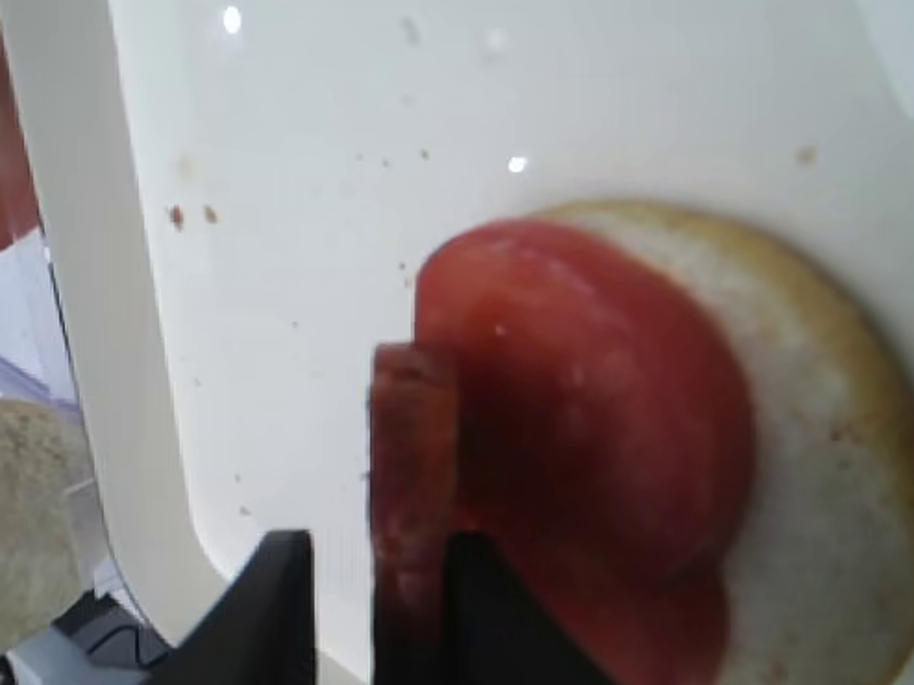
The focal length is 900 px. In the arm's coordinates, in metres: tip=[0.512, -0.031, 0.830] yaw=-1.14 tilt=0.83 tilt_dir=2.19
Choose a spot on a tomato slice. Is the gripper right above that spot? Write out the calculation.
Tomato slice: pixel (598, 495)
Going straight down, the gripper lands at: (508, 456)
Gap right in the picture ≈ 0.016 m
Gap up in the picture ≈ 0.001 m
Picture right, in the arm's axes = (cos(yaw), sin(yaw)) = (cos(-1.14), sin(-1.14)) = (0.418, -0.909)
Picture up, in the arm's axes = (-sin(yaw), cos(yaw)) = (0.909, 0.418)
Move = gap right · picture right + gap up · picture up = 0.016 · (0.418, -0.909) + 0.001 · (0.909, 0.418) = (0.008, -0.014) m
Goal = tip + move = (0.512, -0.031) + (0.008, -0.014) = (0.520, -0.045) m
Distance to move = √(0.008² + (-0.014)²) = 0.016 m
Lined up (within 0.02 m)? 0.016 < 0.02, so yes
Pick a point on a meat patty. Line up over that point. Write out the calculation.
Meat patty: pixel (413, 558)
Going straight down, the gripper lands at: (508, 456)
Gap right in the picture ≈ 0.016 m (as if seen from straight overhead; perspective puts the point's pixel left of the landing spot)
Gap up in the picture ≈ 0.013 m (as if seen from straight overhead; perspective puts the point's pixel below the landing spot)
Picture right, in the arm's axes = (cos(yaw), sin(yaw)) = (cos(-1.14), sin(-1.14)) = (0.418, -0.909)
Picture up, in the arm's axes = (-sin(yaw), cos(yaw)) = (0.909, 0.418)
Move = gap right · picture right + gap up · picture up = 0.016 · (0.418, -0.909) + 0.013 · (0.909, 0.418) = (0.019, -0.009) m
Goal = tip + move = (0.512, -0.031) + (0.019, -0.009) = (0.531, -0.040) m
Distance to move = √(0.019² + (-0.009)²) = 0.021 m
Already lined up (within 0.02 m)? 0.021 ≥ 0.02, so no
